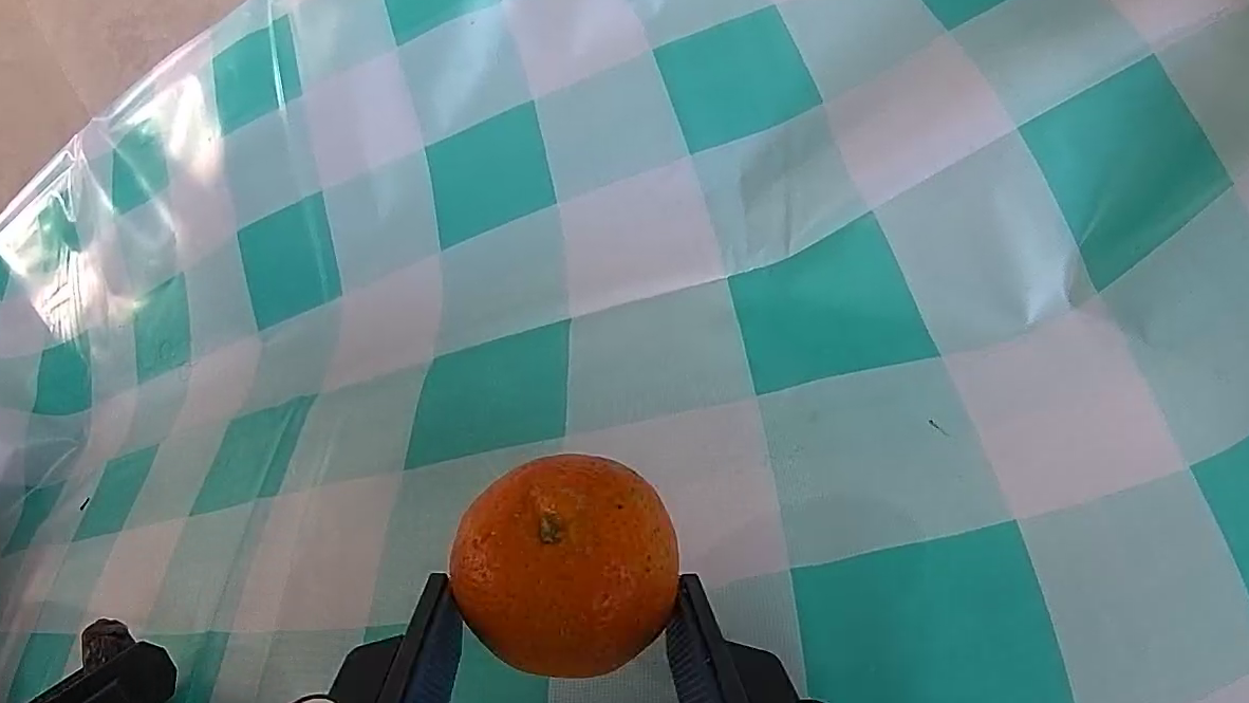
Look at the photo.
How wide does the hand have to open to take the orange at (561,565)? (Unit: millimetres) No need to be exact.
40 millimeters
